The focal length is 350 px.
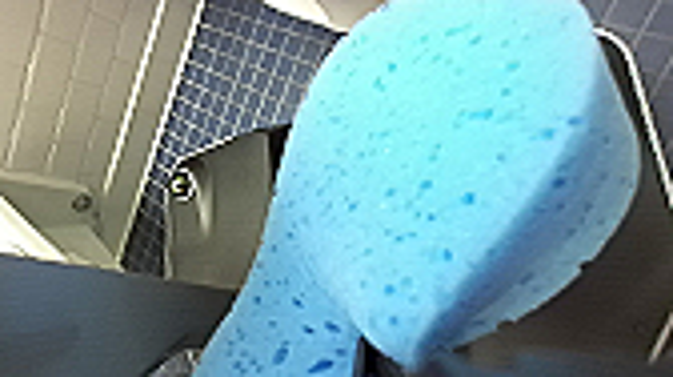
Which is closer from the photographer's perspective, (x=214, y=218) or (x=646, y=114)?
(x=646, y=114)

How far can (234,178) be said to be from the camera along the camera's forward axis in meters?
0.548

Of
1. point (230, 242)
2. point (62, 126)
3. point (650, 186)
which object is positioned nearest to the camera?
point (650, 186)

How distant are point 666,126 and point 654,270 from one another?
0.136 m

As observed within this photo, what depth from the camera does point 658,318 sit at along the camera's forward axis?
293 mm

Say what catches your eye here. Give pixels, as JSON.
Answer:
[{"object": "bright blue sponge", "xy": [450, 202]}]

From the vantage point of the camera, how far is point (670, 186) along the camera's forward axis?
29.9cm

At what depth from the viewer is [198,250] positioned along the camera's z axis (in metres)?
0.563

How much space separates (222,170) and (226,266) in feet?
0.499

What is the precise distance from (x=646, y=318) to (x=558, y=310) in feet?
0.208

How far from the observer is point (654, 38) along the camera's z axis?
1.091 feet

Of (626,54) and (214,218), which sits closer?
(626,54)

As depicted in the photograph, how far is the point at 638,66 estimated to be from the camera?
33.7cm

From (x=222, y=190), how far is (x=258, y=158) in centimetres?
8.3

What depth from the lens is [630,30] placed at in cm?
34.1

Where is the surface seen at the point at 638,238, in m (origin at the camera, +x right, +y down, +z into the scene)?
(0.274, 0.041, 0.305)

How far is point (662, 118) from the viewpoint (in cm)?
32.5

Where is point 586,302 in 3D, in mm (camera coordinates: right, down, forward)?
(237, 101, 316)
